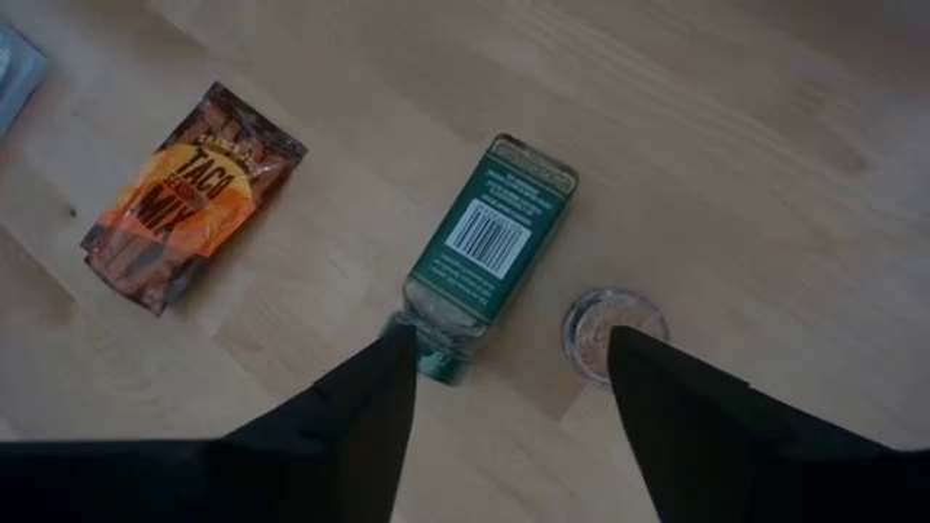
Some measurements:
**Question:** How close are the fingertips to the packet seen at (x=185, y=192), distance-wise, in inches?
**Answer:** About 9.4 inches.

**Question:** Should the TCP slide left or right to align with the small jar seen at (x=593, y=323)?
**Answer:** Right.

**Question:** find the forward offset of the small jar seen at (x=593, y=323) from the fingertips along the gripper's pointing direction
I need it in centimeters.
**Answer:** About 10.7 centimeters.

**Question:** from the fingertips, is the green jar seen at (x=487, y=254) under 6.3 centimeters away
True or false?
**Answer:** False.

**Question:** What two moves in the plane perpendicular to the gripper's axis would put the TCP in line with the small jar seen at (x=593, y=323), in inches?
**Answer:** Right 1.9 inches, then down 2.0 inches.

